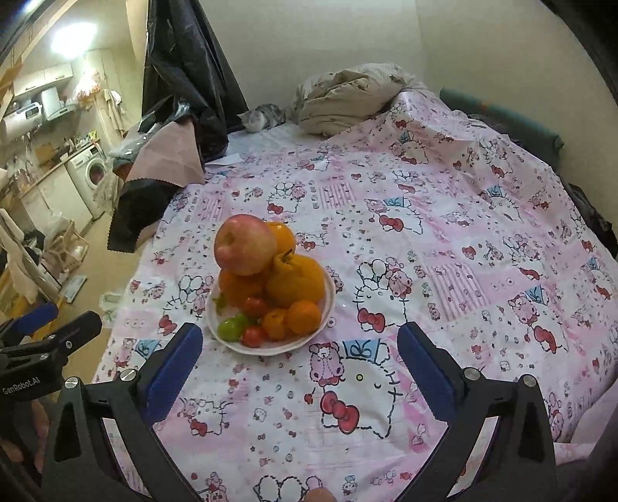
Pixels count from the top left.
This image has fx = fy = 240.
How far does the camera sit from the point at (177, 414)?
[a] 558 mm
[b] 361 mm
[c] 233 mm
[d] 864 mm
[c]
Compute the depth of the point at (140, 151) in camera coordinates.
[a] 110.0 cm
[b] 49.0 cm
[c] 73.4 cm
[b]
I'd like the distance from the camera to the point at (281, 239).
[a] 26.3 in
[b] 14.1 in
[b]
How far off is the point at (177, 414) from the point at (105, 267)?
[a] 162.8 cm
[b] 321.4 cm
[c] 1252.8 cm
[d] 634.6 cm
[a]
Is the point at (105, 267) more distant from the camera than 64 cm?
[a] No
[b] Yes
[b]
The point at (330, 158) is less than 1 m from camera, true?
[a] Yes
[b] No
[a]
